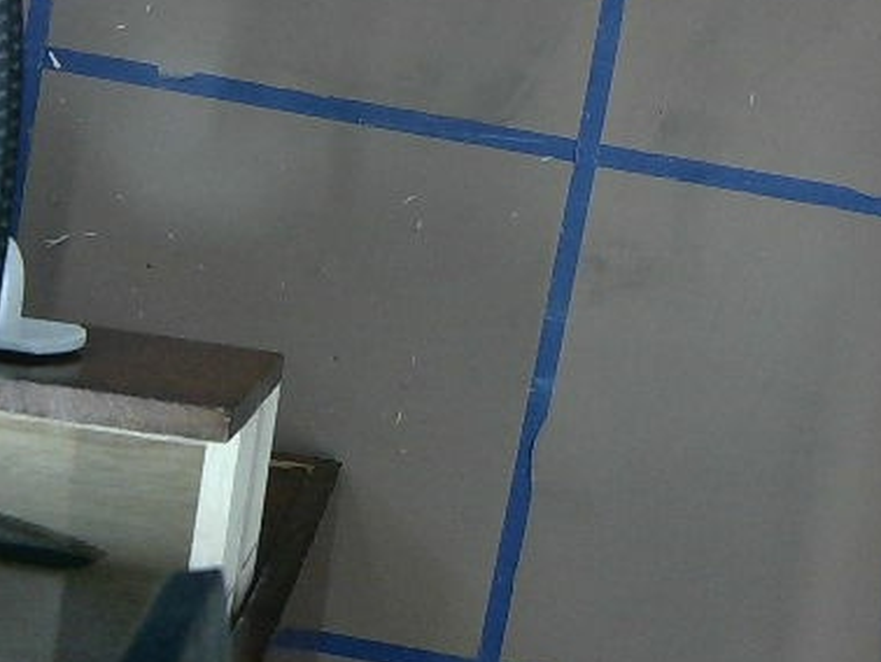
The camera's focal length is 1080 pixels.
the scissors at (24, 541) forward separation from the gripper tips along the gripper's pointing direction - 7.3 inches
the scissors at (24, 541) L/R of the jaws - left
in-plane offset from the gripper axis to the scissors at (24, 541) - left by 6.3 inches; down by 3.0 inches
